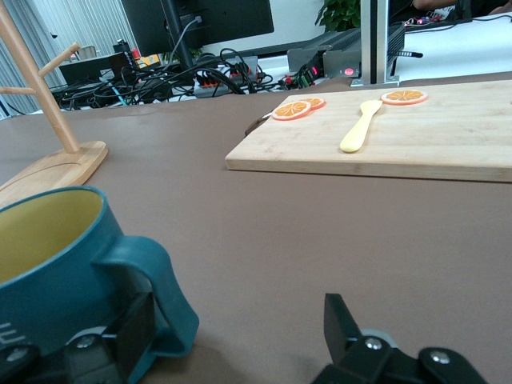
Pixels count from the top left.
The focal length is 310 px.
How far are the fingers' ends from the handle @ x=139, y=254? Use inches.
2.4 inches.

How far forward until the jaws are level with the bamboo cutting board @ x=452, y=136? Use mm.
157 millimeters.

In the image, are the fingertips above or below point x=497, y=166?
Below.

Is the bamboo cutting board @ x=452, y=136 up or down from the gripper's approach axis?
Up.

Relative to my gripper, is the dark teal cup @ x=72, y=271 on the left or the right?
Left.

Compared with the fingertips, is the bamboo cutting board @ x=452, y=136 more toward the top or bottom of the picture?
Top.

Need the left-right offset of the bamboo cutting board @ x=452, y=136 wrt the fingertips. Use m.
Right 0.206 meters.

